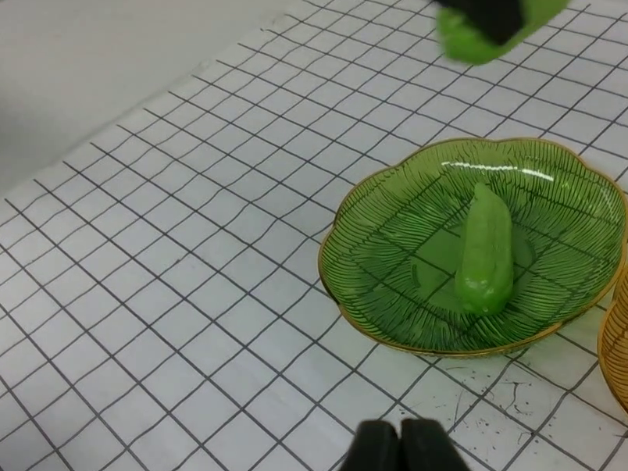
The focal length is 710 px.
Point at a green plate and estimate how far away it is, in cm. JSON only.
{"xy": [390, 251], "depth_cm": 63.6}
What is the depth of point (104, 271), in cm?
70.8
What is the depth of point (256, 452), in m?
0.529
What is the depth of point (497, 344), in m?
0.540
